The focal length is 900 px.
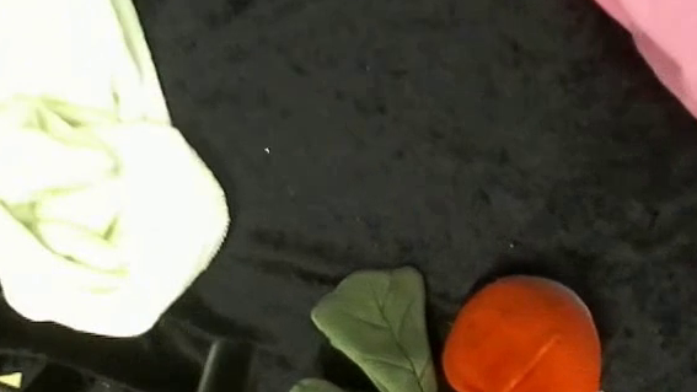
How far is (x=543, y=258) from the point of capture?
0.48 metres

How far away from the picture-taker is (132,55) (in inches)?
17.96

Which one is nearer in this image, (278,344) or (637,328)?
(637,328)

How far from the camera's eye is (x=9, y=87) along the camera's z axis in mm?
455

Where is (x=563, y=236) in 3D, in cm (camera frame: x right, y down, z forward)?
(11.2, 2.1, 47.1)

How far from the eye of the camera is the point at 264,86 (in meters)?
0.47

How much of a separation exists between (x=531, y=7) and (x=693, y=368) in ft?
0.69

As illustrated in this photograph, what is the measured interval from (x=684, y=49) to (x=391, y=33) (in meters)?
0.15

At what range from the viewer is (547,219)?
1.541ft

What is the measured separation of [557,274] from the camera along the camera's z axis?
47.7cm

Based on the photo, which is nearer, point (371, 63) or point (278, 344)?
point (371, 63)

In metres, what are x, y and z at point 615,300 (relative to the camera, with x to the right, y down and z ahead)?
(0.141, 0.055, 0.476)

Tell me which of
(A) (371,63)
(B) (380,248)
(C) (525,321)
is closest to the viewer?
(C) (525,321)

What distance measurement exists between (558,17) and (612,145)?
0.07 m

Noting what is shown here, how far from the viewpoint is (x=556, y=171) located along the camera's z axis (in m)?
0.46

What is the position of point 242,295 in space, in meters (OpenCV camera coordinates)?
(-0.061, 0.057, 0.513)

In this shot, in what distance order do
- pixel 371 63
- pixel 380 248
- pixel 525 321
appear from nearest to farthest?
pixel 525 321 → pixel 371 63 → pixel 380 248

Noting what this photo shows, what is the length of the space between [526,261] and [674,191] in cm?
8.1

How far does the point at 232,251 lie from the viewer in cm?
50.5

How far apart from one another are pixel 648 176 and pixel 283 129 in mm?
187

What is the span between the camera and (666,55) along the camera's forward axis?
14.06 inches

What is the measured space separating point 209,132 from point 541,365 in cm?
21.1

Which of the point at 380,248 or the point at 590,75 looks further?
the point at 380,248
